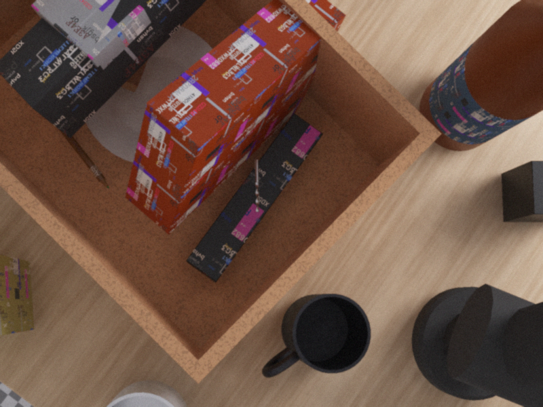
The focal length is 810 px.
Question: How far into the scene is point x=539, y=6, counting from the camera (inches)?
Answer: Approx. 24.9 inches.

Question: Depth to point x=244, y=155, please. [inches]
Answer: Approx. 31.2 inches.

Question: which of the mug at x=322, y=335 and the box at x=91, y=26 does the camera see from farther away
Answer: The mug.

